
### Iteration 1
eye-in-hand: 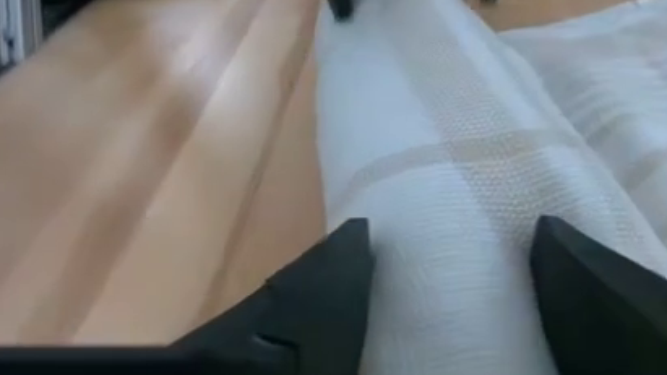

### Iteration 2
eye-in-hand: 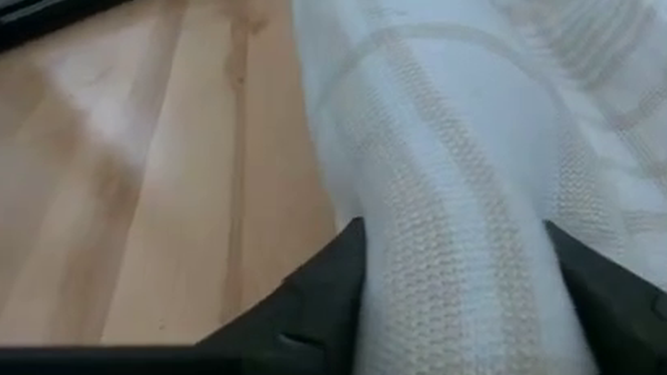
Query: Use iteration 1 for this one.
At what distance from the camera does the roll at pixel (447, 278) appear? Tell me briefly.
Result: About 9.3cm.
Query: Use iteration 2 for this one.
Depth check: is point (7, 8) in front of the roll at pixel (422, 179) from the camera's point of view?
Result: nope
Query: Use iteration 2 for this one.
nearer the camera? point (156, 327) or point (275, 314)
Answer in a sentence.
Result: That's point (275, 314).
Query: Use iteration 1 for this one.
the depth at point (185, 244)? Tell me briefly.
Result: About 14.4cm.
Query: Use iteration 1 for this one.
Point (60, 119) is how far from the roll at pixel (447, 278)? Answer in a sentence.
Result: The distance is about 17.5cm.
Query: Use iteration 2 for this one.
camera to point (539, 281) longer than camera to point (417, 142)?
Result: nope
